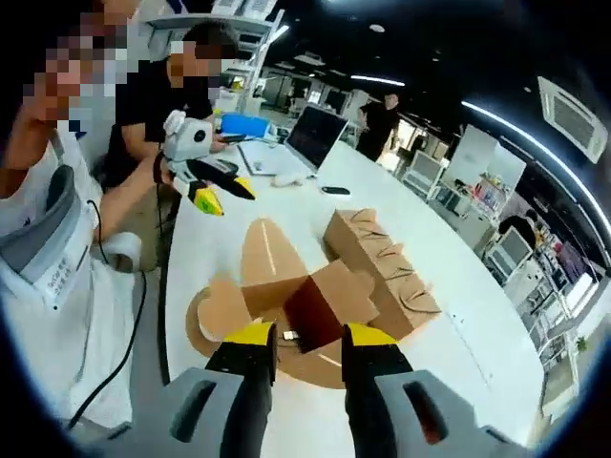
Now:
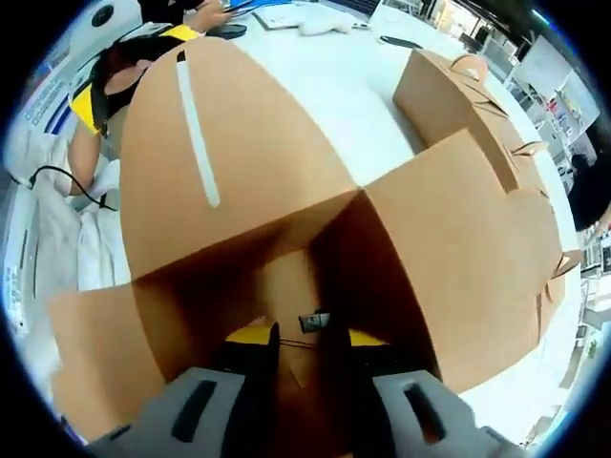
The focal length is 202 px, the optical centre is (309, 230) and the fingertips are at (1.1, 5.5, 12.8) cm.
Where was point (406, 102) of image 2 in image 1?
[329, 239]
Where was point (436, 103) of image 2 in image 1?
[342, 240]
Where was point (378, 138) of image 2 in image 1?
[313, 260]
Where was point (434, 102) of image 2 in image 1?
[342, 239]
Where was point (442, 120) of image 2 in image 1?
[345, 248]
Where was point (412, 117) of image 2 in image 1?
[331, 247]
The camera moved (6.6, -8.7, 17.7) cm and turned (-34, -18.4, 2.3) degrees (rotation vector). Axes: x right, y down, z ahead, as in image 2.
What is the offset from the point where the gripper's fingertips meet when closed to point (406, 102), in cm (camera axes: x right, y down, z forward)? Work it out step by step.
Match in image 1: (329, 239)
Lens distortion: too large to triangulate
Estimated depth ≈ 17.7 cm
Right of the camera ≈ 11.1 cm
Down from the camera ≈ -14.6 cm
Offset = (right, down, depth) - fingertips = (11.1, -14.6, 17.7) - (1.1, 5.5, 12.8) = (10.0, -20.1, 4.9) cm
Is that point where the fingertips would close? no
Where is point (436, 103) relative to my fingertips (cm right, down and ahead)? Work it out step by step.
Match in image 1: (342, 240)
Lens distortion: too large to triangulate
Estimated depth ≈ 13.4 cm
Right of the camera ≈ 12.1 cm
Down from the camera ≈ -12.0 cm
Offset = (right, down, depth) - fingertips = (12.1, -12.0, 13.4) - (1.1, 5.5, 12.8) = (11.0, -17.5, 0.6) cm
Is that point where the fingertips would close? no
